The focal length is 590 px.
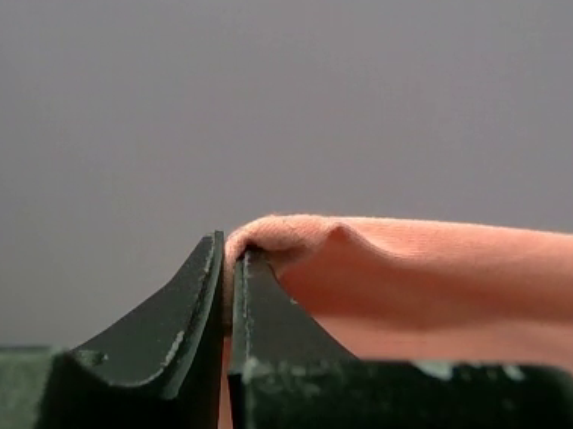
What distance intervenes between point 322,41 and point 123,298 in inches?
14.75

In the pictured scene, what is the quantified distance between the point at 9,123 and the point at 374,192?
0.402m

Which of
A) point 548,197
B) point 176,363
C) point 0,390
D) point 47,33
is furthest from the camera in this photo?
point 548,197

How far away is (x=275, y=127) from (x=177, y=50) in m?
0.133

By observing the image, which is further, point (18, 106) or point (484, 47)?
point (484, 47)

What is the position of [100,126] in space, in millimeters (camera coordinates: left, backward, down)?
(194, -602, -92)

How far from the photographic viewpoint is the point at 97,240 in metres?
0.660

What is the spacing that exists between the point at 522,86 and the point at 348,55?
19.5 cm

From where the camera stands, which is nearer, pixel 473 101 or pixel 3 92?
pixel 3 92

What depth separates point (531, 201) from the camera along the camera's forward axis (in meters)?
0.709

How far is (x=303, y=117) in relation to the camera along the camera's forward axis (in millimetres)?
638

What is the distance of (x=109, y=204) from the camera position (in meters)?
0.644

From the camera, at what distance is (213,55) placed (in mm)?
592

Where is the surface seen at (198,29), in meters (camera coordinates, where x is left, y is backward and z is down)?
(0.088, -0.578, -0.185)

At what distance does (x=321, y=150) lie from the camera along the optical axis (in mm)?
658

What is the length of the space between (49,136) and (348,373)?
0.621 metres

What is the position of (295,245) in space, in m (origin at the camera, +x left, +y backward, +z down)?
(-0.002, -0.130, 0.007)

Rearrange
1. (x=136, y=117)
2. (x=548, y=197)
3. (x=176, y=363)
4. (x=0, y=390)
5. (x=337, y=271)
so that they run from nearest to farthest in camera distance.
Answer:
(x=0, y=390) < (x=176, y=363) < (x=337, y=271) < (x=136, y=117) < (x=548, y=197)

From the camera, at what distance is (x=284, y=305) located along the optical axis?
98mm

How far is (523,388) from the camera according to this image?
0.035m

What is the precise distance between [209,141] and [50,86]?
0.171 meters

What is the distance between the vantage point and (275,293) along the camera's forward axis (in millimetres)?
103

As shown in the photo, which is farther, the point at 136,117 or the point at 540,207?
the point at 540,207
